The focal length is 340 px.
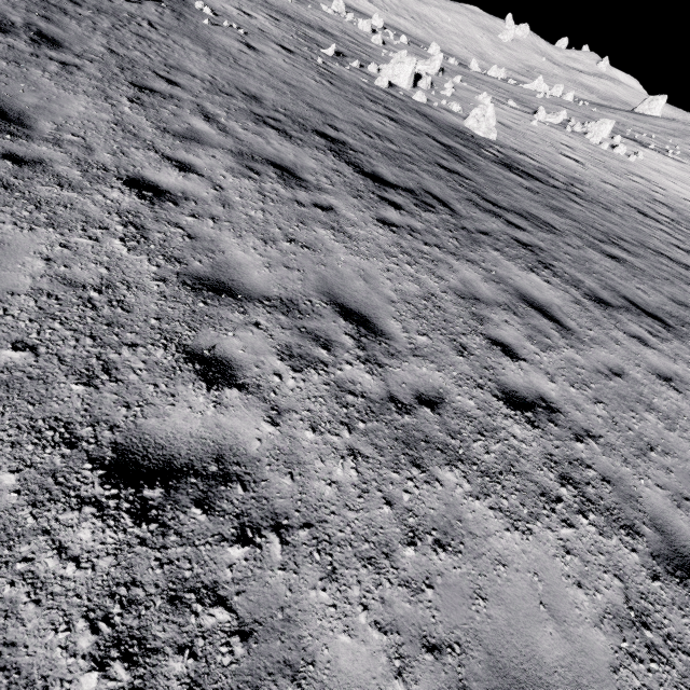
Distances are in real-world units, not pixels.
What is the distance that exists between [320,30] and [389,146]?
66.2 feet

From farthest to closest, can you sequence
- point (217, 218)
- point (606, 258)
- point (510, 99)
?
point (510, 99) > point (606, 258) > point (217, 218)

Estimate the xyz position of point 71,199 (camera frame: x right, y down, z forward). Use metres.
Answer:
(-3.27, -1.74, 4.13)

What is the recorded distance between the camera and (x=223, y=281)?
13.3ft

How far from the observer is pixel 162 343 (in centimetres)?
323

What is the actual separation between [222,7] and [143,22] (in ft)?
30.2

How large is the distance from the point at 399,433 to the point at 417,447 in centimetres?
22

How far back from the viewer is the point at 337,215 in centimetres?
623

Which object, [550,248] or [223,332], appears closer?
[223,332]

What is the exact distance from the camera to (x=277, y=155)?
23.3 feet

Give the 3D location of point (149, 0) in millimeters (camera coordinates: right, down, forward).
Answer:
(-7090, -12480, 12500)

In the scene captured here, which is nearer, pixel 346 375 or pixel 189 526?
pixel 189 526

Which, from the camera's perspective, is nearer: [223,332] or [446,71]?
[223,332]

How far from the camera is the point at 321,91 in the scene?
1227cm

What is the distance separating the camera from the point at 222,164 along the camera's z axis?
6.03 meters

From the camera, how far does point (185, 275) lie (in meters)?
3.93

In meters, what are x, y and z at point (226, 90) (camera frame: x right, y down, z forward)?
(-3.02, -6.52, 8.82)

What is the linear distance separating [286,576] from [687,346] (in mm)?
9845

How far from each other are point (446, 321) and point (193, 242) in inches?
143

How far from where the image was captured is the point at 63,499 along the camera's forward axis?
2.21 metres

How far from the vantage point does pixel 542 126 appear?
24.5 metres

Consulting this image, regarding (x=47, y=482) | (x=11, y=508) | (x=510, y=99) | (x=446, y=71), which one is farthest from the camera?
(x=446, y=71)

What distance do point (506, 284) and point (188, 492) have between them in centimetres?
639
